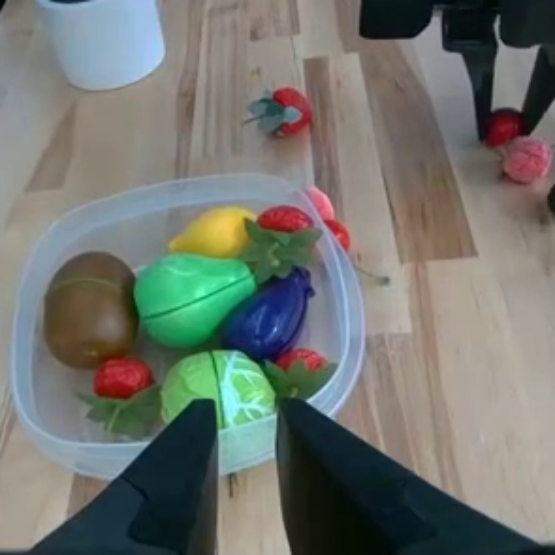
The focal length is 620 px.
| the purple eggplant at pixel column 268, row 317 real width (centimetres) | 2.9 |
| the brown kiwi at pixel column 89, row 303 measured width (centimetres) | 4.6 |
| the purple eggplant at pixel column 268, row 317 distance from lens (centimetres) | 28.6 |
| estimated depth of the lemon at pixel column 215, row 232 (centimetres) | 31.2 |
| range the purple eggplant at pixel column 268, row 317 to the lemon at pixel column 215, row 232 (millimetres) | 56 |
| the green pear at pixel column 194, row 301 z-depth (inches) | 11.4 |
